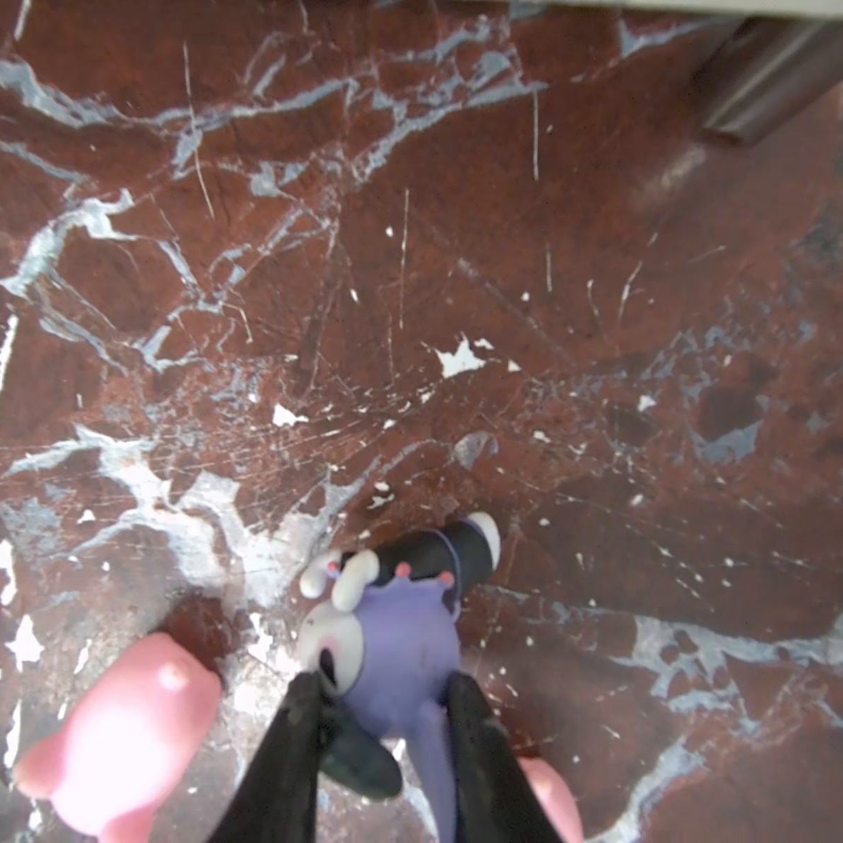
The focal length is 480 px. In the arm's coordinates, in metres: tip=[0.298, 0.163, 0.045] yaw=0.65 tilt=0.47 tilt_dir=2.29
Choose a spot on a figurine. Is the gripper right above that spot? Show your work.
Figurine: pixel (400, 650)
Where the gripper would land: (372, 696)
Error right in the image: about 0.006 m
Error up in the image: about 0.011 m
Image right, in the arm's axes = (cos(yaw), sin(yaw)) = (cos(0.65), sin(0.65)) = (0.796, 0.605)
Image up, in the arm's axes = (-sin(yaw), cos(yaw)) = (-0.605, 0.796)
Move = error right * image right + error up * image up = 0.006 * (0.796, 0.605) + 0.011 * (-0.605, 0.796) = (-0.002, 0.012) m
Goal = tip + move = (0.298, 0.163) + (-0.002, 0.012) = (0.296, 0.175) m
Distance to move = sqrt((-0.002)^2 + 0.012^2) = 0.012 m
Lined up (within 0.02 m)? 0.012 < 0.02, so yes
